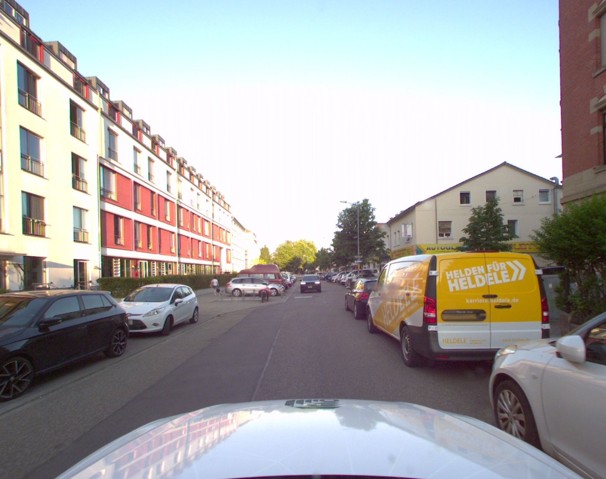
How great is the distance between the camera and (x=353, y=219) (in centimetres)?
3623

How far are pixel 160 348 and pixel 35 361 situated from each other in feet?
10.0

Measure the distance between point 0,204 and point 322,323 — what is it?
18277 millimetres

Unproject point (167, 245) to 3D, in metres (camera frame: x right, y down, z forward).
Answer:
(-15.11, 0.72, 37.50)

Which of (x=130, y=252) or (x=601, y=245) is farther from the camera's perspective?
(x=130, y=252)

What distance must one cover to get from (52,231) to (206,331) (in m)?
16.4

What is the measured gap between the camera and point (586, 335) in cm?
225

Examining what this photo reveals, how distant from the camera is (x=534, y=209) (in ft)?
107

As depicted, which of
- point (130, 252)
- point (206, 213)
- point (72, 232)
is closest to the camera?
point (72, 232)

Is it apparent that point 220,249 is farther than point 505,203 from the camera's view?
Yes

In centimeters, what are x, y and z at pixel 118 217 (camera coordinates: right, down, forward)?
(-1549, -171, 2850)

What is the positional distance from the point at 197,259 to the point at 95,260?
22907 millimetres

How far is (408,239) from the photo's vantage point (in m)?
36.2

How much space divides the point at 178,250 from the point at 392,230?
87.5 feet

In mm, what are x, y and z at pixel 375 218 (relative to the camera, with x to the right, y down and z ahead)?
(8095, -2175, 37301)

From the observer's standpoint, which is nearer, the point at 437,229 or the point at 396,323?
the point at 396,323

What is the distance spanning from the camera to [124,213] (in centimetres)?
2907

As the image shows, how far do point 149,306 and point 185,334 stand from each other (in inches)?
52.6

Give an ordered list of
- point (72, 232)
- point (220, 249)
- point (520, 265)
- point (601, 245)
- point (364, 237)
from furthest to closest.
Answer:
point (220, 249)
point (364, 237)
point (72, 232)
point (601, 245)
point (520, 265)

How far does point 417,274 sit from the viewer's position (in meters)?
5.20

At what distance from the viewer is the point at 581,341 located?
2.21 m

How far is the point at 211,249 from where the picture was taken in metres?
54.1

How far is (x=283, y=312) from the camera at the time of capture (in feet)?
45.3
